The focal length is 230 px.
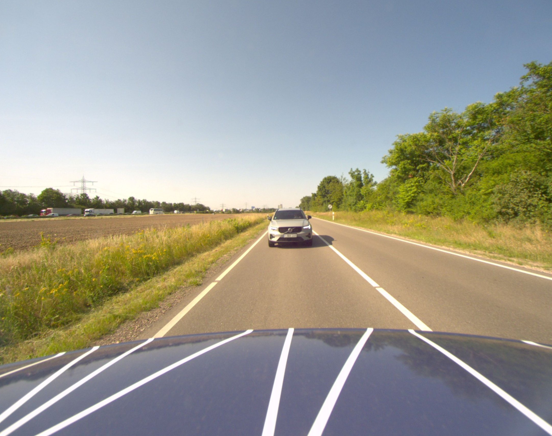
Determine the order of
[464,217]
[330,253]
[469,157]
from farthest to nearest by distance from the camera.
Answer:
[469,157], [464,217], [330,253]

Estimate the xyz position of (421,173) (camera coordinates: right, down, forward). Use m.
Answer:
(11.41, -3.48, 17.38)

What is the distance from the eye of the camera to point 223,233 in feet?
48.8

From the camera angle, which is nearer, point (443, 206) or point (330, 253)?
point (330, 253)

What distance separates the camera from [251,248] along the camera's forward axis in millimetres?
10518

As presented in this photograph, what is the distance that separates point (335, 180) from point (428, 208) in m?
38.7

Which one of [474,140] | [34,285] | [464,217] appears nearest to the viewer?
[34,285]

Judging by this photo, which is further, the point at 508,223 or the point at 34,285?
the point at 508,223

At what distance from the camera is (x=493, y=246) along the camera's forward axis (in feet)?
26.8

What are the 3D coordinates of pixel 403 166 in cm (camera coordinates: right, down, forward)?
(996, -399, 1742)

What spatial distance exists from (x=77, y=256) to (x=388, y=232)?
15270 mm

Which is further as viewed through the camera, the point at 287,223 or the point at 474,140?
the point at 474,140

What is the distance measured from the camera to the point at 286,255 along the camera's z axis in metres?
8.58

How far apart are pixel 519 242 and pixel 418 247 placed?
317cm

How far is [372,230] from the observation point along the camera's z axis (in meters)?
16.7

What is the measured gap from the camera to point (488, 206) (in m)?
10.3

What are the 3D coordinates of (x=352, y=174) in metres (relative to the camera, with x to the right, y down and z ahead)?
(10.73, -6.07, 31.48)

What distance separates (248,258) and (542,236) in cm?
1025

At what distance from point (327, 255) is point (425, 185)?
40.1 ft

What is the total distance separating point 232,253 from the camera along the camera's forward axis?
942 centimetres

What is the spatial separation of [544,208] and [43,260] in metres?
15.4

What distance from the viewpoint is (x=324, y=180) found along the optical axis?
178 ft

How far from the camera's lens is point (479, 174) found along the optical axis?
13803 millimetres
